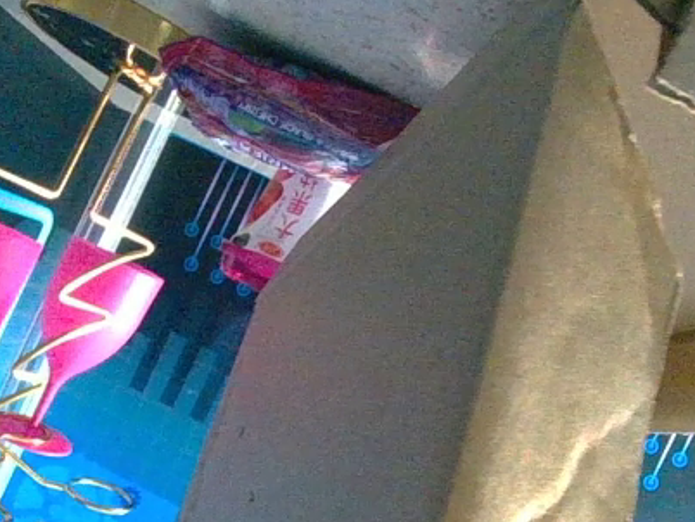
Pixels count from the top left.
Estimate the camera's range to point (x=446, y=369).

10.4 cm.

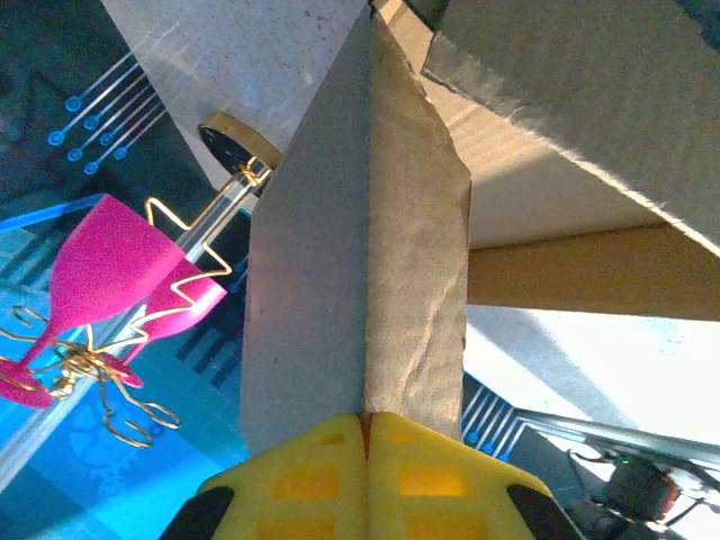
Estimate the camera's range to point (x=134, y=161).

60.4 cm.

